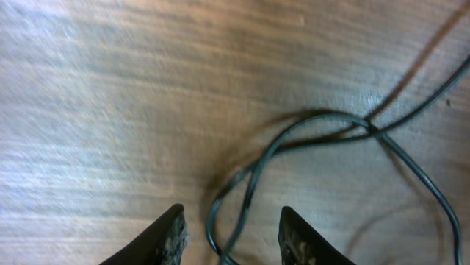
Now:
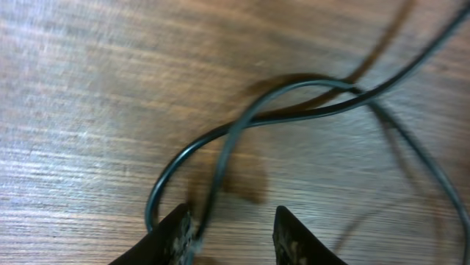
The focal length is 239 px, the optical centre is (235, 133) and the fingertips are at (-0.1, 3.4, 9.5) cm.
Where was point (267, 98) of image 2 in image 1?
[290, 131]
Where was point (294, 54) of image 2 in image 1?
[319, 91]
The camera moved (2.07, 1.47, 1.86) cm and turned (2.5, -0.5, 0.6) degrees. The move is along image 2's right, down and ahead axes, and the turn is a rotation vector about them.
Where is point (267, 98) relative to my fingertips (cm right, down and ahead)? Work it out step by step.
Match in image 1: (290, 131)
Lens distortion: small
Without the rotation = (290, 131) rotated by (-2.5, 0.5, -0.6) degrees = (292, 141)
Parallax in y = 141 − 98 = 43 px
Pixels from centre = 141 − 133 = 8 px
Depth = (focal length × move down − pixels from centre × move ahead) / parallax = (239 × 1.47 − 8 × 1.86) / 43 = (351.33 − 14.88) / 43 = 336.45 / 43 = 7.8 cm
Right of the camera = (x − centre x) × depth / focal length = (267 − 235) × 7.8 / 239 = 1.0 cm
Down from the camera = (y − centre y) × depth / focal length = (98 − 133) × 7.8 / 239 = -1.1 cm
From the fingertips = (right, down, depth) − fingertips = (1.0, -1.1, 7.8) − (-0.1, 3.4, 9.5) = (1.1, -4.5, -1.7) cm
Between the fingers? no
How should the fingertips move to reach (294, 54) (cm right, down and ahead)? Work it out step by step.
Match in image 1: (319, 91)
Lens distortion: small
Without the rotation = (319, 91) rotated by (-2.5, 0.5, -0.6) degrees = (320, 101)
Parallax in y = 101 − 54 = 47 px
Pixels from centre = 101 − 133 = -32 px
Depth = (focal length × move down − pixels from centre × move ahead) / parallax = (239 × 1.47 − (-32) × 1.86) / 47 = (351.33 − (-59.52)) / 47 = 410.85 / 47 = 8.7 cm
Right of the camera = (x − centre x) × depth / focal length = (294 − 235) × 8.7 / 239 = 2.1 cm
Down from the camera = (y − centre y) × depth / focal length = (54 − 133) × 8.7 / 239 = -2.9 cm
From the fingertips = (right, down, depth) − fingertips = (2.1, -2.9, 8.7) − (-0.1, 3.4, 9.5) = (2.2, -6.3, -0.8) cm
Between the fingers? no
